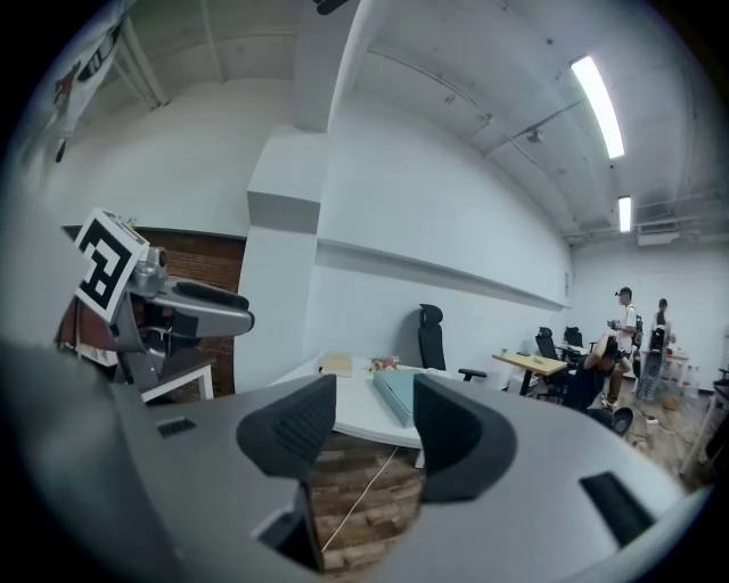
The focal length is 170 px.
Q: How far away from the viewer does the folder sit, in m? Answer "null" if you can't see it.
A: 0.559
